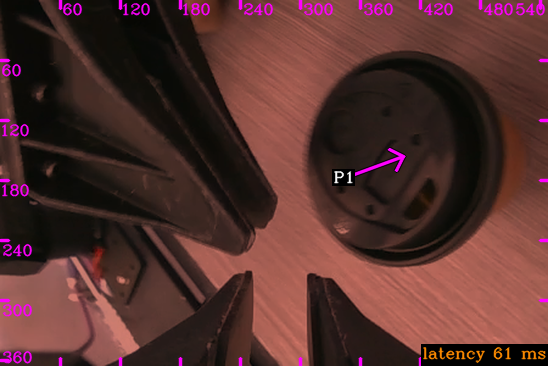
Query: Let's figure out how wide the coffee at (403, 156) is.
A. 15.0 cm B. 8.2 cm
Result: B
